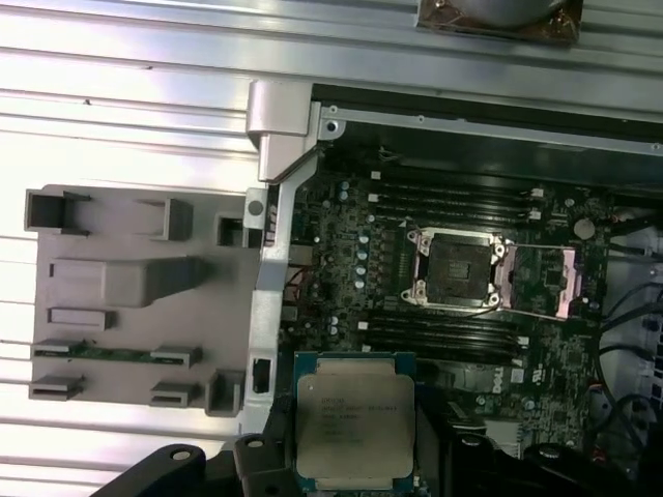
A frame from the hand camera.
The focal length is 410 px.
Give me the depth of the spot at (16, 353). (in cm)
Approximately 39.8 cm
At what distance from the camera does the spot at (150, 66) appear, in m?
Approximately 0.393 m
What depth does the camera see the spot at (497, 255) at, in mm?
Approximately 383 mm
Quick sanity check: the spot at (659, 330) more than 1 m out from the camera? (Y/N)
N
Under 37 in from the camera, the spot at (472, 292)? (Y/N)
Y
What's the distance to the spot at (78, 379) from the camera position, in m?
Approximately 0.389 m
